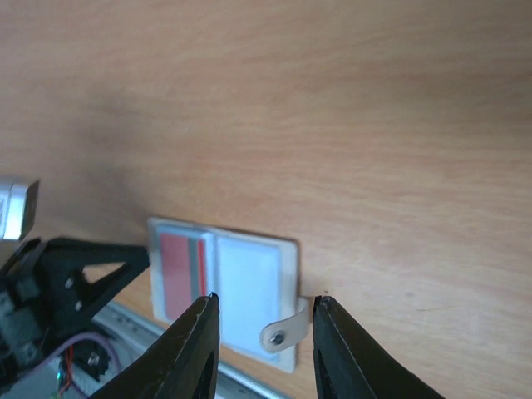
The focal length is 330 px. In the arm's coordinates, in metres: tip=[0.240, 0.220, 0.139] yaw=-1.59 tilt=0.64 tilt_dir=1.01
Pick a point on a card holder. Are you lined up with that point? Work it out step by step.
Card holder: at (198, 259)
Where the gripper would land, going straight down: (379, 228)
Error right in the picture ≈ -0.147 m
Error up in the picture ≈ -0.045 m
Picture right, in the arm's axes = (cos(yaw), sin(yaw)) = (cos(-1.59), sin(-1.59)) = (-0.019, -1.000)
Picture up, in the arm's axes = (-sin(yaw), cos(yaw)) = (1.000, -0.019)
Move = error right * picture right + error up * picture up = -0.147 * (-0.019, -1.000) + (-0.045) * (1.000, -0.019) = (-0.042, 0.148) m
Target = tip + move = (0.240, 0.220) + (-0.042, 0.148) = (0.198, 0.368) m
Distance to move = sqrt((-0.042)^2 + 0.148^2) = 0.154 m
Lined up (within 0.02 m)? 0.154 >= 0.02, so no
